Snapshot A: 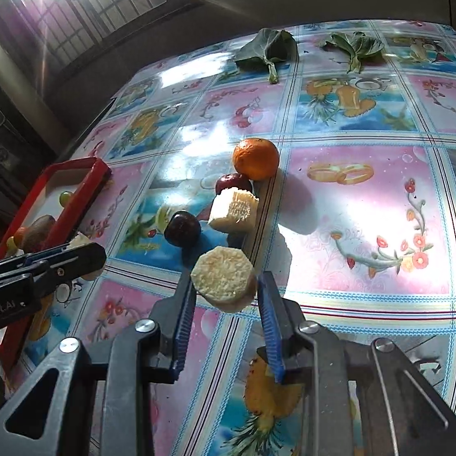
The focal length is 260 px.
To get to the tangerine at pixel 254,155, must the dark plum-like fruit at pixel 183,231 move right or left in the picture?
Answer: right
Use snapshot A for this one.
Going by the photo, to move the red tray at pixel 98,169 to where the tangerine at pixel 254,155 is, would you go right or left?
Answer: right
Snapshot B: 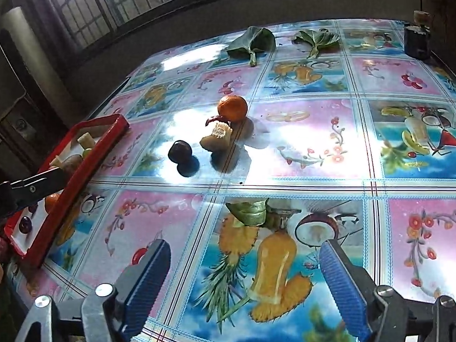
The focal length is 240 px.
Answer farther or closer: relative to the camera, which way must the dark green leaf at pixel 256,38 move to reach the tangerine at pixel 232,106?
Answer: closer
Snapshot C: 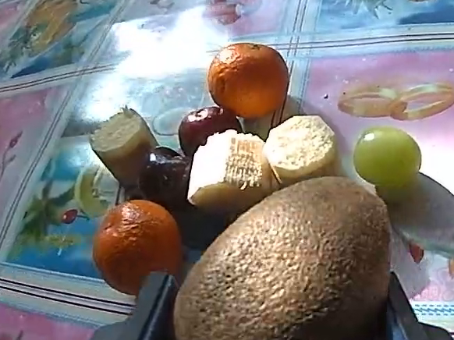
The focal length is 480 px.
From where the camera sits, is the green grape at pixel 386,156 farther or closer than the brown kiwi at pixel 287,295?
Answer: farther
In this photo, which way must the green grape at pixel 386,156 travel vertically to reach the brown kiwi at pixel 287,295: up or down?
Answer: down
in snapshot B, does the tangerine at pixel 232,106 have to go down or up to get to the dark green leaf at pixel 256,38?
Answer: up
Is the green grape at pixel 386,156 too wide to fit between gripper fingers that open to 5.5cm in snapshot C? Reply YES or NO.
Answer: NO
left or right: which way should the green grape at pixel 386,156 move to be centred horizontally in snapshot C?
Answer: left
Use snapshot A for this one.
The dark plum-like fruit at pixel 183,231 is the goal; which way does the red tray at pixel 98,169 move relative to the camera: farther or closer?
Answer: closer
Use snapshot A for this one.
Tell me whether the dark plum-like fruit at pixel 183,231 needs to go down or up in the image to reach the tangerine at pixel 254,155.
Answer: up
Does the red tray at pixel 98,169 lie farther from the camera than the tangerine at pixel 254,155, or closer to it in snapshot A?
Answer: farther
